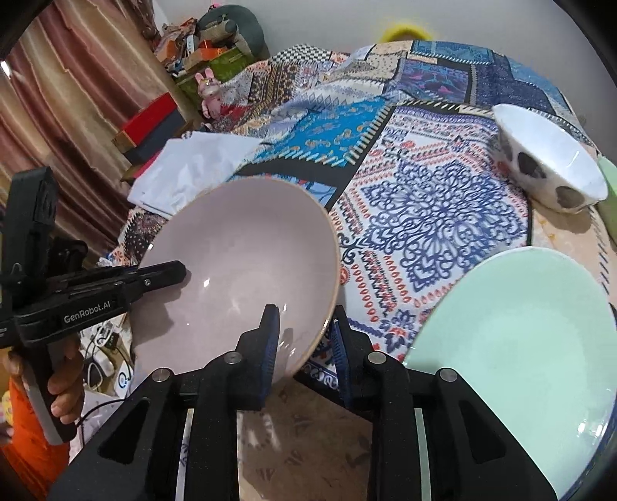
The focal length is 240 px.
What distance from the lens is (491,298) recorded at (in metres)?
0.099

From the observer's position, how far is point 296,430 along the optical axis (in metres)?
0.115

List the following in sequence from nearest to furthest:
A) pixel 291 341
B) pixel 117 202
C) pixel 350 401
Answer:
pixel 350 401, pixel 291 341, pixel 117 202

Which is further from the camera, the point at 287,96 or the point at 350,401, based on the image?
the point at 287,96

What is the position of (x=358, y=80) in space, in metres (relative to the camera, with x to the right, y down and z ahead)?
(0.122, -0.375, 0.398)

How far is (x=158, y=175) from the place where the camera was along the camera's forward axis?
580 millimetres

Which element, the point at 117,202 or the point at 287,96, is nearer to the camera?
the point at 287,96

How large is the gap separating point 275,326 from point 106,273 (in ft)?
0.552

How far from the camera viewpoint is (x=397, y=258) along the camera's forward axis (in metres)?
0.158

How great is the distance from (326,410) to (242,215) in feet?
0.461

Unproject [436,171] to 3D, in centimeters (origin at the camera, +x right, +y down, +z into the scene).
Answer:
(12.4, -7.8, 18.5)

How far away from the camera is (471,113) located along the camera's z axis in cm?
19.8

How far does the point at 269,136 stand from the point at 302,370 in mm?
489

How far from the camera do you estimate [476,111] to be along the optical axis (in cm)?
19.7

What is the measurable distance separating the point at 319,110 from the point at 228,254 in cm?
42.7

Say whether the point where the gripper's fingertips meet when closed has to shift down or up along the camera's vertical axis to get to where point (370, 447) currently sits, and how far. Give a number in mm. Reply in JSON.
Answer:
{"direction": "down", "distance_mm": 71}

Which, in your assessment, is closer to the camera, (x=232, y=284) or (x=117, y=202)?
(x=232, y=284)

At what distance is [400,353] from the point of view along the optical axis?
12.5 cm

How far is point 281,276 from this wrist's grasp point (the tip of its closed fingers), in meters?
0.035

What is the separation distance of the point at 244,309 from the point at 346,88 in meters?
0.483

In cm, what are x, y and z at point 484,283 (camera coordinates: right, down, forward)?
(9.9, 1.5, 10.1)

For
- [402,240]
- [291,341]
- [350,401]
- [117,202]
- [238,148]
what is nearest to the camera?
[350,401]

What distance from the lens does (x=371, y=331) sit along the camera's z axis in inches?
5.57

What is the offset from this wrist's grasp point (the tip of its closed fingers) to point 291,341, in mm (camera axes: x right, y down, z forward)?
(-7, 10, -5)

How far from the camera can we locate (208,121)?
0.824 m

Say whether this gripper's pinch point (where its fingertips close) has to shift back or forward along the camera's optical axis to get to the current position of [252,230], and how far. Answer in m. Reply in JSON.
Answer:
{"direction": "forward", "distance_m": 0.036}

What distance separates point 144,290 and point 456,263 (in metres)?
0.213
